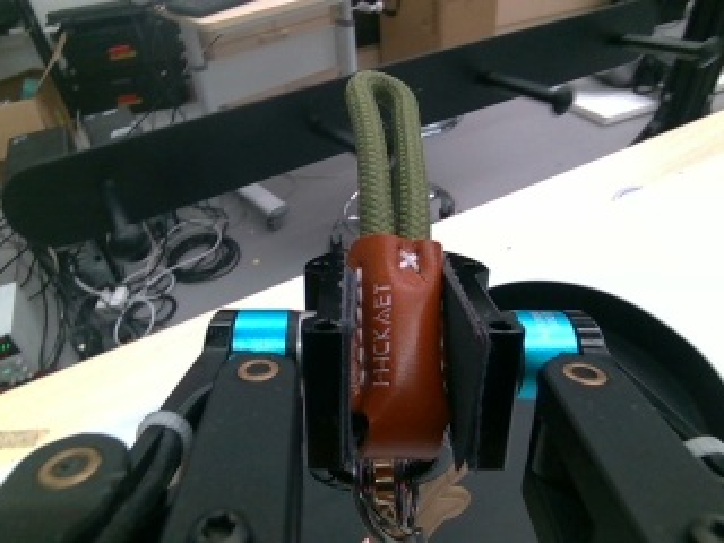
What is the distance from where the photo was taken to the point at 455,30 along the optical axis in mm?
2156

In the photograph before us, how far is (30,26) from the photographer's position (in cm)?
224.3

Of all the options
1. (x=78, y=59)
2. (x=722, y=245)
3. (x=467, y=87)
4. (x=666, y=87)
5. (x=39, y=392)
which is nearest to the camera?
(x=467, y=87)

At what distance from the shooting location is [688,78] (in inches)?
49.37

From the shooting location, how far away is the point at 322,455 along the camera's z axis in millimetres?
81

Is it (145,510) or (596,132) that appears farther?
(596,132)

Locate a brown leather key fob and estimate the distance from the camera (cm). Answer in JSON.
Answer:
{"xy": [397, 340], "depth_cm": 8.7}

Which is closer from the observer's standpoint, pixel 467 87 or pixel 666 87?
pixel 467 87

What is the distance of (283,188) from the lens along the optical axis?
1897 millimetres

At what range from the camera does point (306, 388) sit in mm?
78

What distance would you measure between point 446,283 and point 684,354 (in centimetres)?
24.8

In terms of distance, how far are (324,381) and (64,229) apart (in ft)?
0.34

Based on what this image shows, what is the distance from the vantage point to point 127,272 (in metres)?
1.51

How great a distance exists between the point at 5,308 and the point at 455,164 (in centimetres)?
155.3

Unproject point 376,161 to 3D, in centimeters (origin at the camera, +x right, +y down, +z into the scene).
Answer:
(0.3, -2.1, 9.5)

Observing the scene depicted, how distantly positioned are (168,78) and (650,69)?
2.28m

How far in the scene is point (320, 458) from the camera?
0.08m

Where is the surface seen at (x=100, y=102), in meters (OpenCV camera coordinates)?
(-1.345, -0.868, 2.465)
